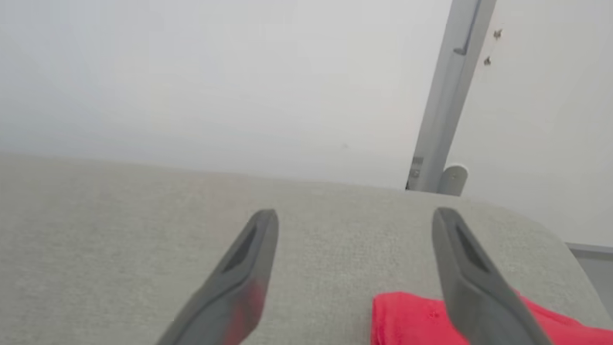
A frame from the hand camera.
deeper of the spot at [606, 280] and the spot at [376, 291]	the spot at [606, 280]
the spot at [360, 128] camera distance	550 millimeters
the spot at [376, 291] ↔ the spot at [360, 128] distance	290 millimeters
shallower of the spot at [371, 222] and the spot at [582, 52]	the spot at [371, 222]
